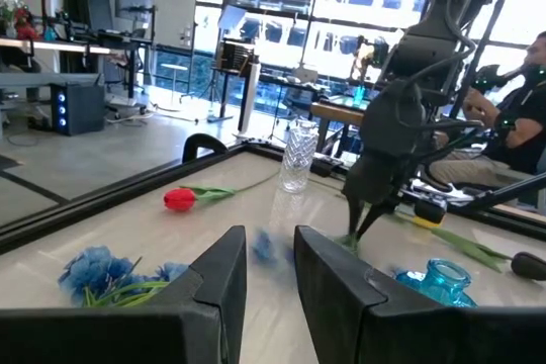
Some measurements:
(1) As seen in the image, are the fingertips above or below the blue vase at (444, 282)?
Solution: In the image, the fingertips are above the blue vase at (444, 282).
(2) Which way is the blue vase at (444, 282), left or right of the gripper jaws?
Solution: Confirmed: right.
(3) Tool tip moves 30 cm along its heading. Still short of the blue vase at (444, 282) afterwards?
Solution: No.
